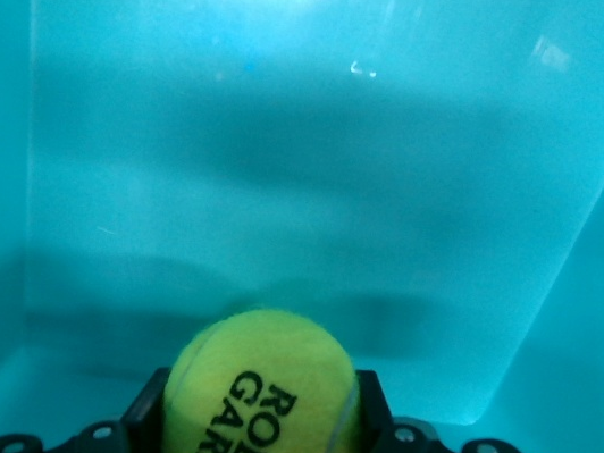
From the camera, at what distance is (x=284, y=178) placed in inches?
6.67

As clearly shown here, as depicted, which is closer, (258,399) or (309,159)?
(258,399)

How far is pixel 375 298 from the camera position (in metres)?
0.194

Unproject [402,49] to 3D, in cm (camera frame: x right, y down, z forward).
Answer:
(3.5, -6.2, 15.5)

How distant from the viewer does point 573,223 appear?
0.188 meters

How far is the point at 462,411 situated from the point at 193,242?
16.2 cm

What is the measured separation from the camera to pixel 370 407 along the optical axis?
0.421 feet

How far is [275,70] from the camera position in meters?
0.154

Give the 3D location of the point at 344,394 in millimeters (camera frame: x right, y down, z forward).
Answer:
(12, 49, 128)

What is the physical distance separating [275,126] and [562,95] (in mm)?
110

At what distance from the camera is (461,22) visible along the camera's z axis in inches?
6.04

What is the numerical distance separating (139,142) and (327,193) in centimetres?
7.3

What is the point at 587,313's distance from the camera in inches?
7.01

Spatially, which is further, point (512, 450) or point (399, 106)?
point (399, 106)

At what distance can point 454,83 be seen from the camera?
0.529 feet

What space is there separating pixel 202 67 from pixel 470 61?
96mm

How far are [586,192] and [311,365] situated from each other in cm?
13.9

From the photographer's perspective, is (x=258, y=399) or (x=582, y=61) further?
(x=582, y=61)

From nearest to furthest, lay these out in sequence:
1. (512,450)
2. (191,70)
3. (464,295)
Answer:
(512,450) < (191,70) < (464,295)

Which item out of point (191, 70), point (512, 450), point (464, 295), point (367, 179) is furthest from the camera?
point (464, 295)

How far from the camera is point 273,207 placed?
0.569 feet

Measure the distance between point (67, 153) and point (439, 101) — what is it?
0.137 m

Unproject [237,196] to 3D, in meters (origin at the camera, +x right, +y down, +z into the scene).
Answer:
(-0.025, -0.011, 0.170)
